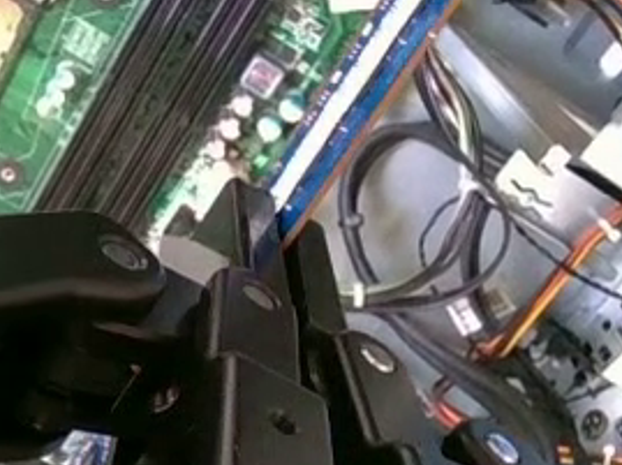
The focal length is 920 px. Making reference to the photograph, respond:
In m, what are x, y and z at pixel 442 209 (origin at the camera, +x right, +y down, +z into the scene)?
(0.050, -0.009, 0.364)

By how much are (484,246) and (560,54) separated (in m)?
0.071

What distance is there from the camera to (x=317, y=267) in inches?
5.86

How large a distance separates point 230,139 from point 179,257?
0.189 metres

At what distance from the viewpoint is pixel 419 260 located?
0.363 m

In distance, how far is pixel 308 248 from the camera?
15.3 centimetres

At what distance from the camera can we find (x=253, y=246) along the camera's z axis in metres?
0.144

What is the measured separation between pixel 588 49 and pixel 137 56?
0.509 feet

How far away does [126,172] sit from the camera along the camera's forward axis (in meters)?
0.322

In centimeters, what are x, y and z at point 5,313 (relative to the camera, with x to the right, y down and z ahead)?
(-3.2, 0.8, 9.3)

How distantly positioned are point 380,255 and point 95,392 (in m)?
0.262

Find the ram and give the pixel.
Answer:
(398,33)

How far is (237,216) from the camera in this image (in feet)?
0.496

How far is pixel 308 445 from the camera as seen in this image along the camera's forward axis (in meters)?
0.091

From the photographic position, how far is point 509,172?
0.965 feet

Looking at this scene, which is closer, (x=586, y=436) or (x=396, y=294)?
(x=396, y=294)

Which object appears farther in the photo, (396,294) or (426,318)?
(426,318)
